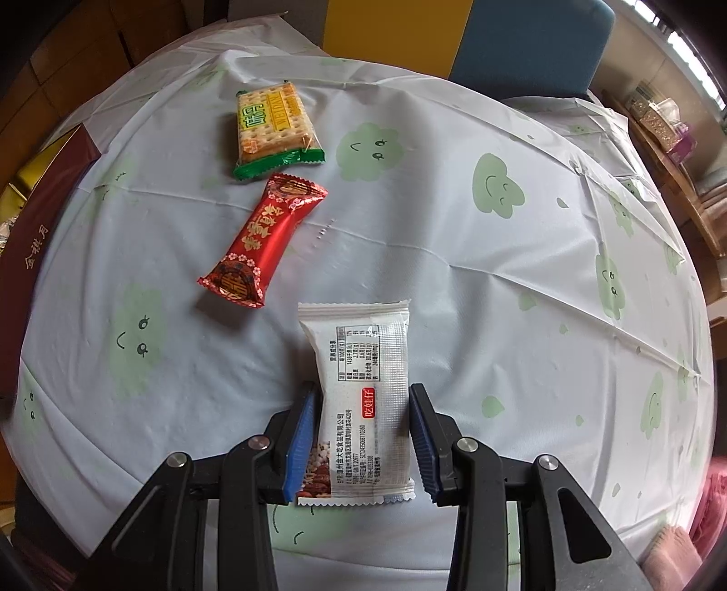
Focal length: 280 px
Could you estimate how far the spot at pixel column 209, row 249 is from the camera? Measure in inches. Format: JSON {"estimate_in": 5.4}
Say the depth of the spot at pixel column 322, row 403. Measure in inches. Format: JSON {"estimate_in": 4.4}
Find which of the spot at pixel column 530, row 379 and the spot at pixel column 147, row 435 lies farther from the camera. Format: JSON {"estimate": "spot at pixel column 530, row 379"}
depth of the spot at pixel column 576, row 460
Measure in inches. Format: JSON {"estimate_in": 4.6}
